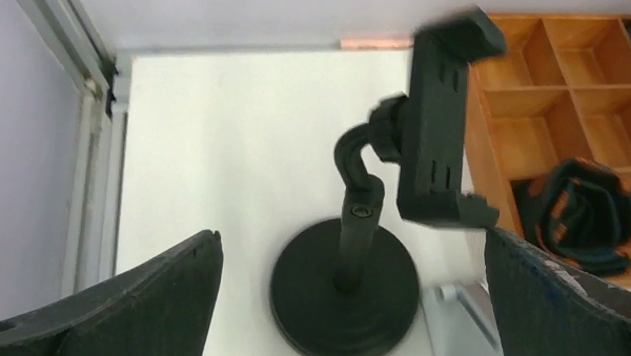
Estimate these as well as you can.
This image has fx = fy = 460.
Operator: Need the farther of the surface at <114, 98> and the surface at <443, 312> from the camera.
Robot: the surface at <114, 98>
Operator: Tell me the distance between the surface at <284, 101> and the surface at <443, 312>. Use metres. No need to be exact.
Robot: 0.23 metres
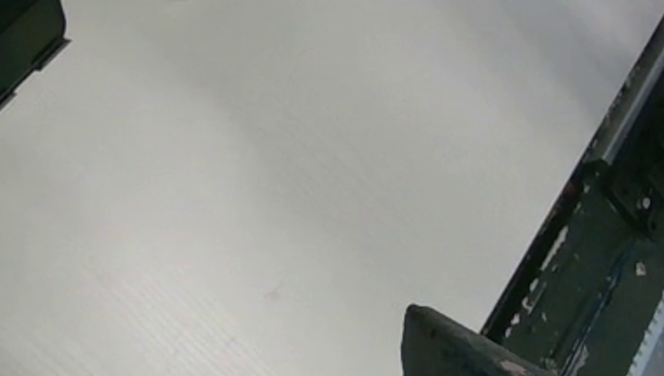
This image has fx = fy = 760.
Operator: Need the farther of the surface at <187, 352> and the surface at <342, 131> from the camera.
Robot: the surface at <342, 131>
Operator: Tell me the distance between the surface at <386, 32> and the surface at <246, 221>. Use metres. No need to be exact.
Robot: 0.19 metres
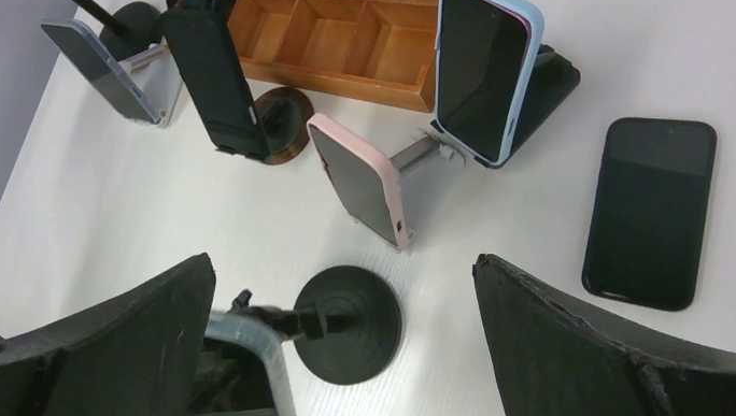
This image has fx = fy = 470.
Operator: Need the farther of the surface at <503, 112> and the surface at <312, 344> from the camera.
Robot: the surface at <312, 344>
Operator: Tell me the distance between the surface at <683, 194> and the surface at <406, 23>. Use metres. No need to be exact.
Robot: 0.30 metres
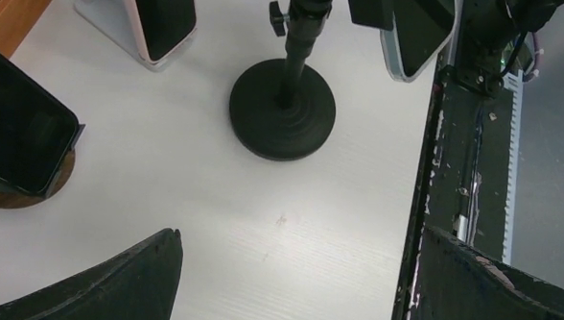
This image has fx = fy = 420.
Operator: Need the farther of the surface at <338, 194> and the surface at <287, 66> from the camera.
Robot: the surface at <338, 194>
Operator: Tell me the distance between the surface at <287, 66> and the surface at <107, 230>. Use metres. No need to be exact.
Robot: 0.21 metres
